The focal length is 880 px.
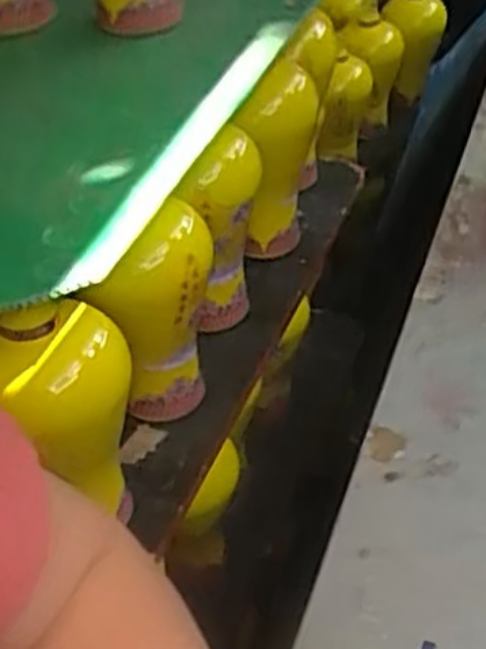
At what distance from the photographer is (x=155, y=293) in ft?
2.044

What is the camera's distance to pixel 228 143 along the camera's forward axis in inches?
27.26

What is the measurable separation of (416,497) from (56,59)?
16.89 inches

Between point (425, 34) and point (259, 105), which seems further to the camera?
point (425, 34)

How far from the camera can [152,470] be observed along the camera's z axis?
0.664m

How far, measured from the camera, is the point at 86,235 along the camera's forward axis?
20.35 inches

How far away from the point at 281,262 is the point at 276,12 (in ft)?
0.737

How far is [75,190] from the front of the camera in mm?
551

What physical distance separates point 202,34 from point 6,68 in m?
0.154

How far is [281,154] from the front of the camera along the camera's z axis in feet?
2.612

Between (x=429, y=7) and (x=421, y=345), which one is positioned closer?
(x=421, y=345)

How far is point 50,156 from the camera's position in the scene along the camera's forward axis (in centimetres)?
58.6

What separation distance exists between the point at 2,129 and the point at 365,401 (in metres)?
0.577

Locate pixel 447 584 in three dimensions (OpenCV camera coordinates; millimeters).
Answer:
(119, 151, 496)

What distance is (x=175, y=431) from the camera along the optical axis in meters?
0.707

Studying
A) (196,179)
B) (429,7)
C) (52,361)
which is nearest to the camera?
(52,361)

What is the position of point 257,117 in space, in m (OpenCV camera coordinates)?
(0.012, -0.173, 0.786)

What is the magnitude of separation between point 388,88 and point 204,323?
0.802 metres

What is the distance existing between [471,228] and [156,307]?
1.006 ft

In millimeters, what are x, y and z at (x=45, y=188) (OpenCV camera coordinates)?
(-121, -81, 557)

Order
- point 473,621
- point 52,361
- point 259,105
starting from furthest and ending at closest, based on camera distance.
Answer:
1. point 259,105
2. point 52,361
3. point 473,621

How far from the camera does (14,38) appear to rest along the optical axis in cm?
72.2

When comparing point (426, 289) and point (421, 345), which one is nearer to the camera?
point (421, 345)
